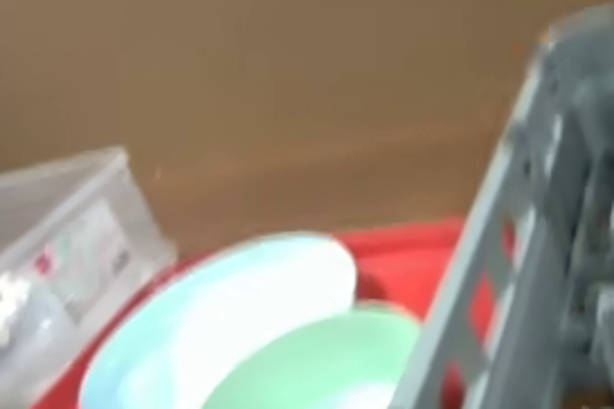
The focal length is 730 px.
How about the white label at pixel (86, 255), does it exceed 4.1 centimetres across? Yes
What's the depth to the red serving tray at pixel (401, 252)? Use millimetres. 481 millimetres
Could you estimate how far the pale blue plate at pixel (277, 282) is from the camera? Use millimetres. 494 millimetres
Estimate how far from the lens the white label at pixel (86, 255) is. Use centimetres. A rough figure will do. 51 centimetres
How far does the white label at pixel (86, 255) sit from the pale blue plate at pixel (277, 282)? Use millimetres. 141 millimetres
